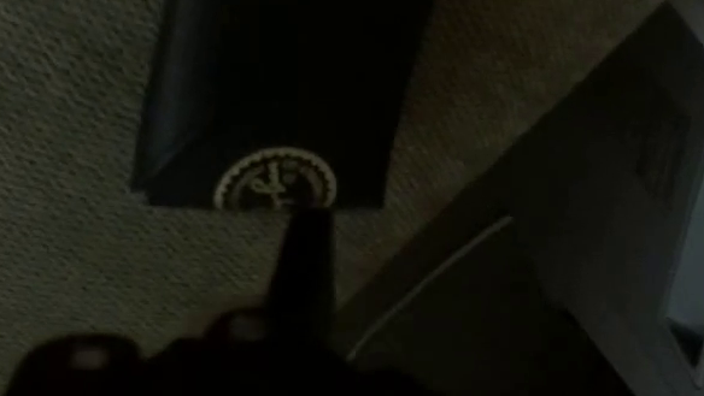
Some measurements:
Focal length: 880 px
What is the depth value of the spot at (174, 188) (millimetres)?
231 mm, roughly.

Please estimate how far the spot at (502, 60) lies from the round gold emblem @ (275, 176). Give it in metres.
About 0.084 m apart.

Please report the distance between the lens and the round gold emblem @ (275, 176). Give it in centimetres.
About 23.5 cm from the camera.

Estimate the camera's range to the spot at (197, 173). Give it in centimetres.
About 22.9 cm.

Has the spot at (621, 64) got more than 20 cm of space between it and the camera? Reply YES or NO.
YES

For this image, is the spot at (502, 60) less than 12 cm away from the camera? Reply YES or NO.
NO

